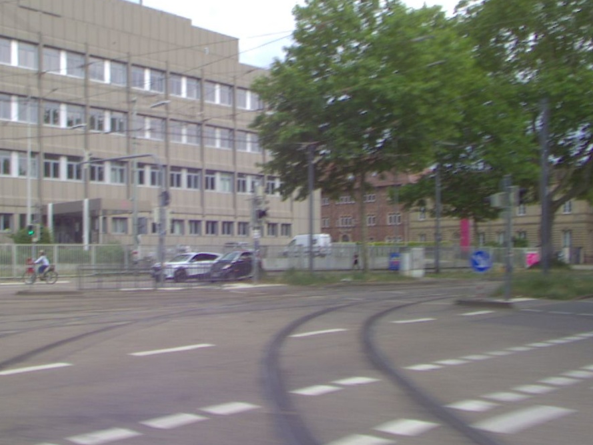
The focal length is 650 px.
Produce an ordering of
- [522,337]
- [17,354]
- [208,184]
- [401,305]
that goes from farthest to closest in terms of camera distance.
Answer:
[208,184] > [401,305] > [522,337] > [17,354]

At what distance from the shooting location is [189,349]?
32.5 feet

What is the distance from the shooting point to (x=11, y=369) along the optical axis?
7951 millimetres

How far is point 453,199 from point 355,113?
546 inches

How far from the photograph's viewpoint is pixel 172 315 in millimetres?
15956

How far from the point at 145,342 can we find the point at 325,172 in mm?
28495

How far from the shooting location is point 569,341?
1264cm

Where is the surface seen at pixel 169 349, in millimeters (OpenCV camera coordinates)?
(-1977, 1901, 9938)

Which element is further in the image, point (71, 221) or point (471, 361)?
point (71, 221)

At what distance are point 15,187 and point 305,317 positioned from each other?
45.0 metres

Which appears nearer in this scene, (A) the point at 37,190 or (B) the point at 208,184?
(A) the point at 37,190

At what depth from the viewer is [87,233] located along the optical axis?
162 feet

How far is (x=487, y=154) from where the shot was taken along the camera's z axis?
43993 millimetres

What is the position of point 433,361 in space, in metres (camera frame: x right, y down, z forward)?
(1.89, 1.90, 9.67)

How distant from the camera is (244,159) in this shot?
74.0 m

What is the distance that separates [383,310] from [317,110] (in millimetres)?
15150

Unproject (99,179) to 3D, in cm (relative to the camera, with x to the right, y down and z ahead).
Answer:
(-1852, -396, 5984)

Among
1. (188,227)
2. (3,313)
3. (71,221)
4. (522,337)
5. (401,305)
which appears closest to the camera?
(522,337)

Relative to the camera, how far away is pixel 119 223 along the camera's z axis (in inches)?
2418

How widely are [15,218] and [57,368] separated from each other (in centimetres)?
4959

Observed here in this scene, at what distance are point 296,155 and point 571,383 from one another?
25.6 m

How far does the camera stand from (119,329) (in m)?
12.5

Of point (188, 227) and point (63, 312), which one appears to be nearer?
point (63, 312)
